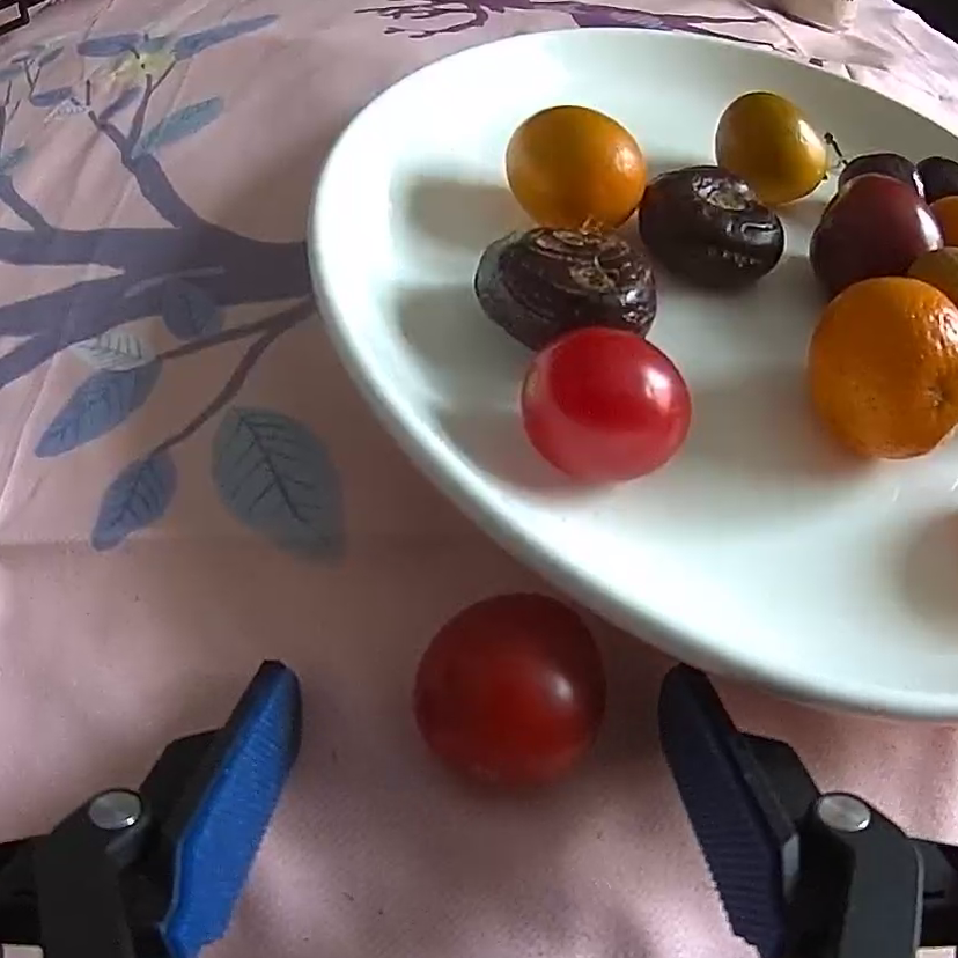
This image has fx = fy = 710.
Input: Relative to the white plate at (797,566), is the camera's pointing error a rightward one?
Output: No
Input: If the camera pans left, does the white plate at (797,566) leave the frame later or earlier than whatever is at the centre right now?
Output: Earlier
